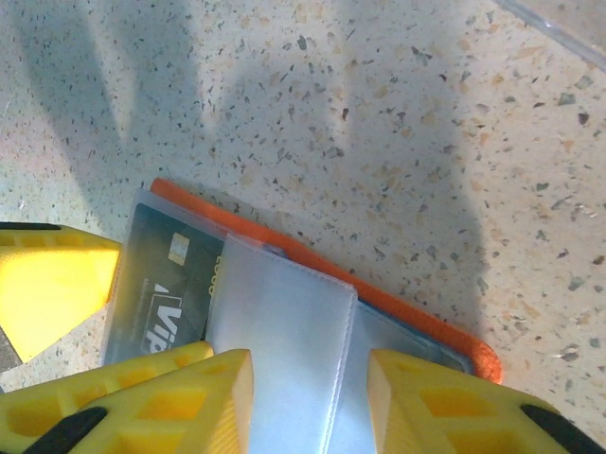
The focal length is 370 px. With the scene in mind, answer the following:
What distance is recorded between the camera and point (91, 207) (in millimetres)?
193

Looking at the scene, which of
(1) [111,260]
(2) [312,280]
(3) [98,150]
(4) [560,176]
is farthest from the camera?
(3) [98,150]

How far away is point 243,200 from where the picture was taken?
13.6 centimetres

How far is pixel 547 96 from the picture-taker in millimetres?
85

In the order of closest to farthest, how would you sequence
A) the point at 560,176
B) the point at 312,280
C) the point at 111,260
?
the point at 560,176 → the point at 312,280 → the point at 111,260

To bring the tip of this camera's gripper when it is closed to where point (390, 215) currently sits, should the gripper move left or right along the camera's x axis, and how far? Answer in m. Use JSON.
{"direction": "right", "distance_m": 0.023}

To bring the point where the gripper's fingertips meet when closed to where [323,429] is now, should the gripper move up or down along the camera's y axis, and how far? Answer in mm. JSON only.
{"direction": "down", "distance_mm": 24}

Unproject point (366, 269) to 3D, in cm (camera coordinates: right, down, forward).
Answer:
(1.9, 1.1, 11.1)

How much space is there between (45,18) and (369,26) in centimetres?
20.7

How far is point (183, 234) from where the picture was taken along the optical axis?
0.465 feet

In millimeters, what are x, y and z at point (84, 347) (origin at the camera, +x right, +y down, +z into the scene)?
(-121, 65, 203)

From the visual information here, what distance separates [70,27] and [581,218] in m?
0.24

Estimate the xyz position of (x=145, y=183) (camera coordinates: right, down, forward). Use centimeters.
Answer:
(-7.2, -2.2, 16.8)

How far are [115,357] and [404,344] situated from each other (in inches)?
5.38

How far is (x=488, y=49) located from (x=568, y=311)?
0.217 feet

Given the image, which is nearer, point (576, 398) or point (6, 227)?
point (576, 398)

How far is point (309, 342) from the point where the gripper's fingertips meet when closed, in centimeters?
1.7

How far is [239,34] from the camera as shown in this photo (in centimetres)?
13.4

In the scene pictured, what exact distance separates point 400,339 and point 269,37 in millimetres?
107

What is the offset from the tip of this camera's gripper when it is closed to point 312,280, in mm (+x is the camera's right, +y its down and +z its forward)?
(1, -20, 16)

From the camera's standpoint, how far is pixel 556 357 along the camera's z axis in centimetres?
8.7

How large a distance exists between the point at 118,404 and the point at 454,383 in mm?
63

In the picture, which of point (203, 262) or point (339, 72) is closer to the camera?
point (339, 72)

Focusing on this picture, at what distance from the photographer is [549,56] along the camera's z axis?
0.09m

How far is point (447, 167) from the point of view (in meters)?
0.10

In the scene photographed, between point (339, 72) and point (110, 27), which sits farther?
point (110, 27)

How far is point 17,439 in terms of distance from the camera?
0.08 m
